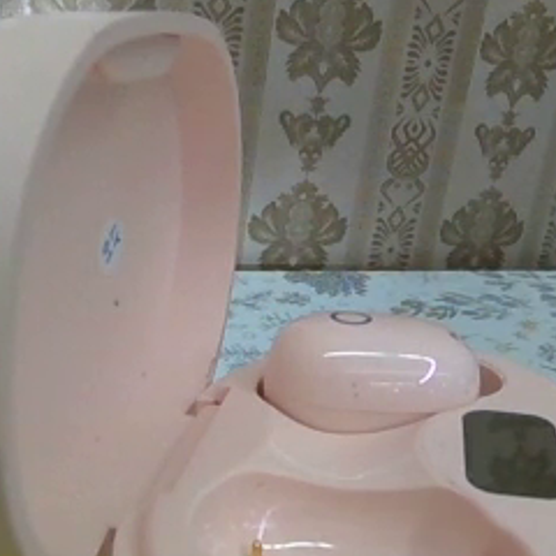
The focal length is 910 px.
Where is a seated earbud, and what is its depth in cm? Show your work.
Location: (344, 371)
Endpoints: (262, 372), (480, 372)
Size in pixels = 480 - 262 = 218 px
Physical size ≈ 2.1 cm
Distance = focal length * physical size / size in pixels = 910 * 2.1 / 218 = 8.8 cm
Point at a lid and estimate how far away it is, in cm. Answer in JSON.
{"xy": [61, 218], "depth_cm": 6.7}
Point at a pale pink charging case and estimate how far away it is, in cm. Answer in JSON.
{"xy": [174, 473], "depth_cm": 7.1}
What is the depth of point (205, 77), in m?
0.09
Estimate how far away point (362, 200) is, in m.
0.62
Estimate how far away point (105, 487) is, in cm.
6.8
